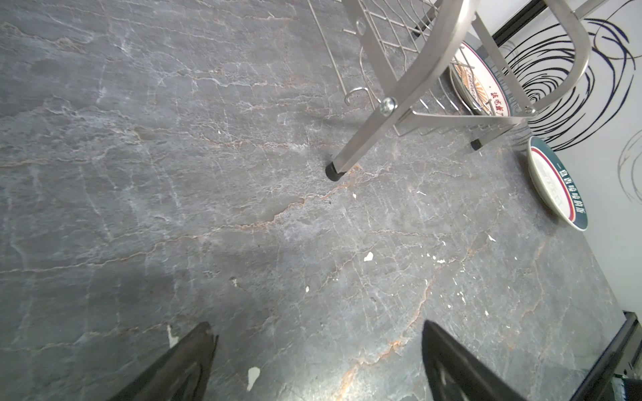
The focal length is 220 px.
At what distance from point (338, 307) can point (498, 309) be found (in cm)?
21.9

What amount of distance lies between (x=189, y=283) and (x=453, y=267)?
0.827ft

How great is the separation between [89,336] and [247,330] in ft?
0.238

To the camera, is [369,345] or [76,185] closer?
[76,185]

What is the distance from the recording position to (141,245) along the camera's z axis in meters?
0.125

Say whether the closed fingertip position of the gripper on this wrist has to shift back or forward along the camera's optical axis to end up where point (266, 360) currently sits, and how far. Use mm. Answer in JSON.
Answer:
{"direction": "forward", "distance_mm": 40}

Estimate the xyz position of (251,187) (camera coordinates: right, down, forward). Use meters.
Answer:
(-0.050, -0.010, 0.166)

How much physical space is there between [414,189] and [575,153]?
61.4 cm

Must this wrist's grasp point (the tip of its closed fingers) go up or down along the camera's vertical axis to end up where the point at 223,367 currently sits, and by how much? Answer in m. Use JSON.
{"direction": "down", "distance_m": 0.034}

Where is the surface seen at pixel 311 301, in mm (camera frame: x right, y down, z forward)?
(-6, 65, 159)

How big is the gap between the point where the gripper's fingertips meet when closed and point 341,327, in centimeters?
7.9

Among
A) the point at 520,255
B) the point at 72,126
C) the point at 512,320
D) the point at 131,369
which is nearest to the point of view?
the point at 131,369

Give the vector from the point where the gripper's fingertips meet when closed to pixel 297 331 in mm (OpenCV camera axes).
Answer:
(-14, 28, 54)

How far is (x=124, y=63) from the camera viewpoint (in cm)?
15.2

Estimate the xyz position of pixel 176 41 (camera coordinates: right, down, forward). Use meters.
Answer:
(-0.112, -0.119, 0.177)

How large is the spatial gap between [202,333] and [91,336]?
66mm

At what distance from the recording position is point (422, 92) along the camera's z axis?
12.7 centimetres

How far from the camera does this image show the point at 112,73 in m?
0.146

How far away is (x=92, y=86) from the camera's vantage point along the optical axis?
0.139m

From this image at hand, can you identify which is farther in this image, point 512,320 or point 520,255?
point 520,255

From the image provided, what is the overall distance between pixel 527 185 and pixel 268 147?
51.6 centimetres

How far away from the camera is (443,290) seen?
0.746ft

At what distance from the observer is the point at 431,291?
219mm

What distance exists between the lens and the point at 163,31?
0.571ft

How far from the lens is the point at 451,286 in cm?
23.6

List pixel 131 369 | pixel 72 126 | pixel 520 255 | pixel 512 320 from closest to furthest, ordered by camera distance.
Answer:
pixel 131 369
pixel 72 126
pixel 512 320
pixel 520 255

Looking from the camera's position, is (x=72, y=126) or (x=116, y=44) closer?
(x=72, y=126)
